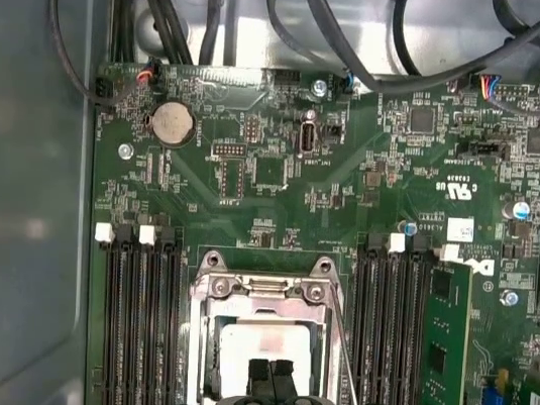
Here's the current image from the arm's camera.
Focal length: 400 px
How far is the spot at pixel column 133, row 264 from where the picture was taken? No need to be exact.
19 cm
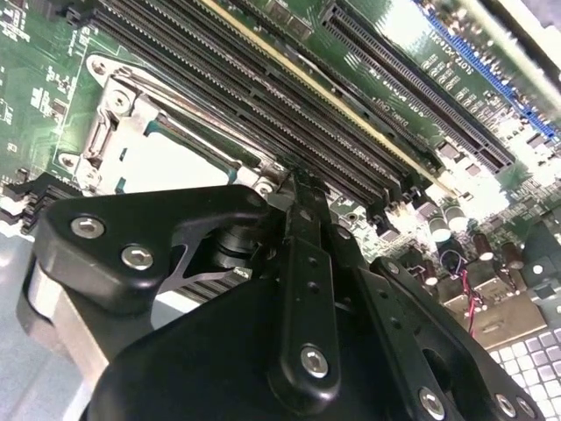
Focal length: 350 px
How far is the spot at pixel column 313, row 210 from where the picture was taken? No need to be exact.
13 cm
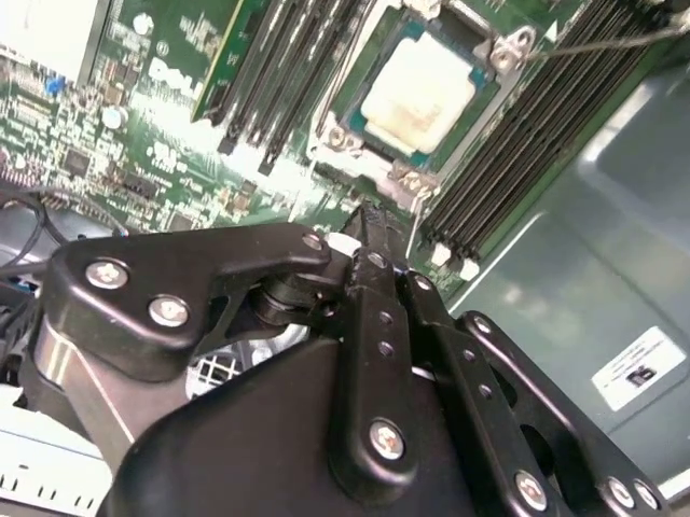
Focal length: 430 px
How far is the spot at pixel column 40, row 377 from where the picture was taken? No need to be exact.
7 cm
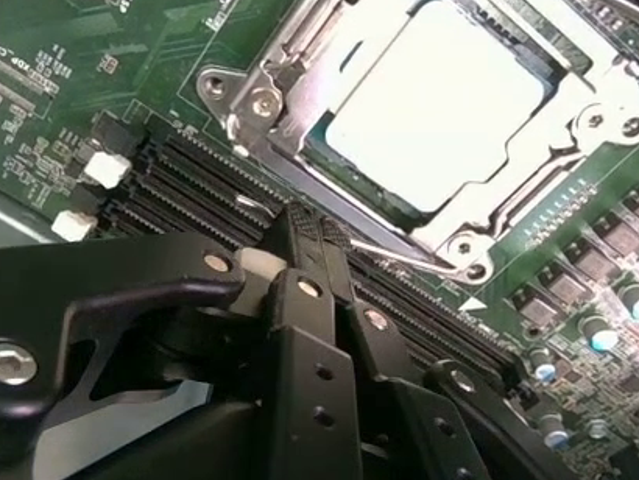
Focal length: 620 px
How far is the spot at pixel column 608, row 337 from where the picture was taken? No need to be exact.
19 cm
